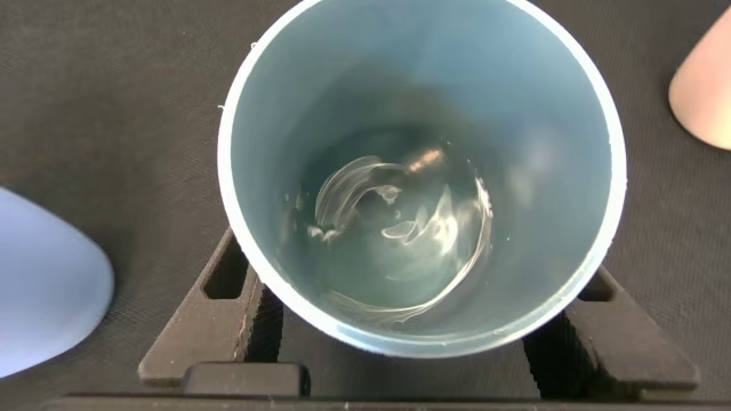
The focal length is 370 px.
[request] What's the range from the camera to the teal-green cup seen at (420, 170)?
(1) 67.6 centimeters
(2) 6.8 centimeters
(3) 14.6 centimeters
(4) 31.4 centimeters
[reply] 3
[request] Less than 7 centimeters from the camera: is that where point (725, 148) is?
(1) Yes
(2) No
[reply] 2
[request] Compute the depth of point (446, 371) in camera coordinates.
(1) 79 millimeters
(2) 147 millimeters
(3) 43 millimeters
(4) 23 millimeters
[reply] 2
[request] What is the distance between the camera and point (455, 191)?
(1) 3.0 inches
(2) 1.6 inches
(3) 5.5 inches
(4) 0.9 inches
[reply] 3
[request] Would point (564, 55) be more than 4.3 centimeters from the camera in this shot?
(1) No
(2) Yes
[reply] 2
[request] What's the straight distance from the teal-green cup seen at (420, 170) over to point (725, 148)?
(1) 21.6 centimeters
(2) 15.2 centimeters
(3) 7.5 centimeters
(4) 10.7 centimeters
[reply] 2
